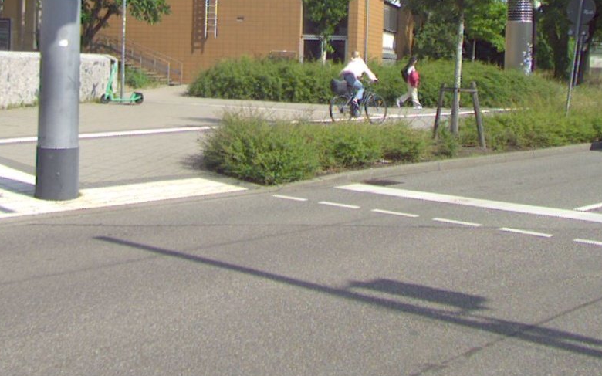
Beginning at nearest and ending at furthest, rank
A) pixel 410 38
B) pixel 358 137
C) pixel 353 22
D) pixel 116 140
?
pixel 358 137 → pixel 116 140 → pixel 353 22 → pixel 410 38

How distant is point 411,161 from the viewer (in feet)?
39.7

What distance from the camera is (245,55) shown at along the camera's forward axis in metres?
27.8

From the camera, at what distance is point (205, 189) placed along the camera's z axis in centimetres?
933

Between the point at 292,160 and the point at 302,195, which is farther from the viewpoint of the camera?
the point at 292,160

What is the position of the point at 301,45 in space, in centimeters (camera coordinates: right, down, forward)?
(0, -604, 3371)

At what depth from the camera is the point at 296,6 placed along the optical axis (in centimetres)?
3334

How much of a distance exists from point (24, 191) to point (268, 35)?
25.9m

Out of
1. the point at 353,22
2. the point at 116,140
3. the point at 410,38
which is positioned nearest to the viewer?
the point at 116,140

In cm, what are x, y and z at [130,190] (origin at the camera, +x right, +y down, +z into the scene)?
(-202, 4, 904)

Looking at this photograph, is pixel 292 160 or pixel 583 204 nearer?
pixel 583 204

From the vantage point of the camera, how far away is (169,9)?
30384mm

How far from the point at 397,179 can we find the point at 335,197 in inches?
76.5

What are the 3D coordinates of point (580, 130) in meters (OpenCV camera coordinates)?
(5.77, -1.20, 16.80)

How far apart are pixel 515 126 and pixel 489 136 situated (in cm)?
52

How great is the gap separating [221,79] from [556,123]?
44.9 ft

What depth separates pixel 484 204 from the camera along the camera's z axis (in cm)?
910

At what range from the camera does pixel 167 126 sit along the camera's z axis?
15.3 m

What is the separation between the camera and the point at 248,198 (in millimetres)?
9085

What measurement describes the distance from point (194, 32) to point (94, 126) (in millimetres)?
20155

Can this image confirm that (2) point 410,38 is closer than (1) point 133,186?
No

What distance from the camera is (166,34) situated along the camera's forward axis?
34.1 m

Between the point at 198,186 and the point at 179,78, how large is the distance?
25622 millimetres
